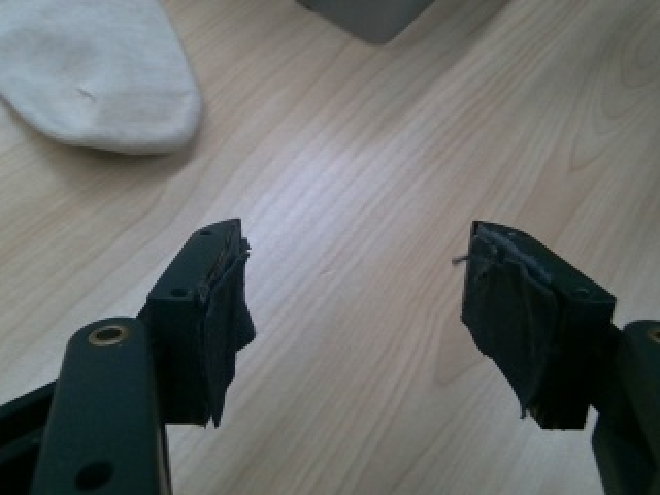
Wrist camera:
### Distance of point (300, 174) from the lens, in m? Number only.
0.19

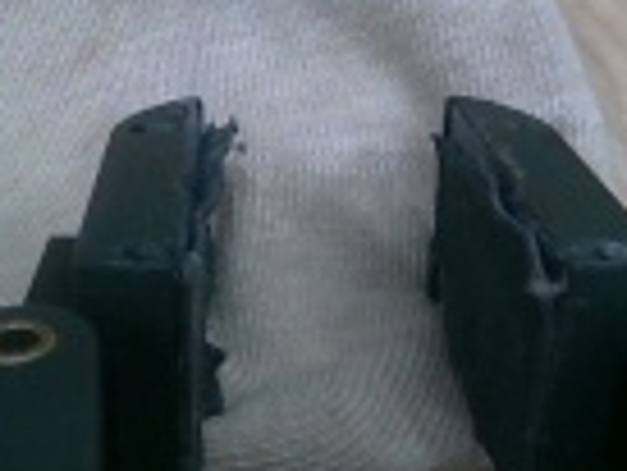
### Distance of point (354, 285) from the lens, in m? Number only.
0.09

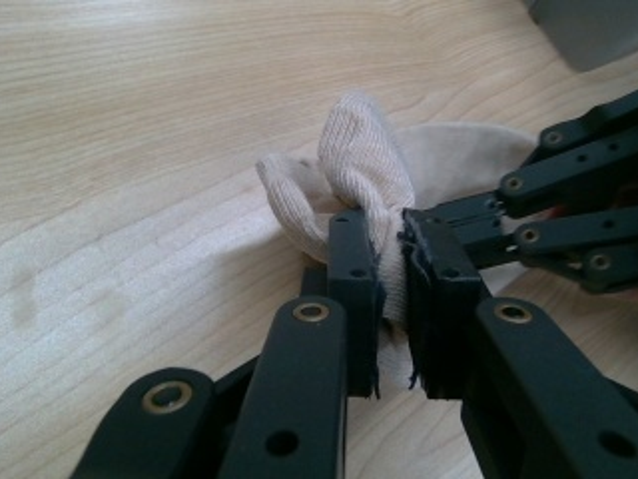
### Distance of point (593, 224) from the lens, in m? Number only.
0.13

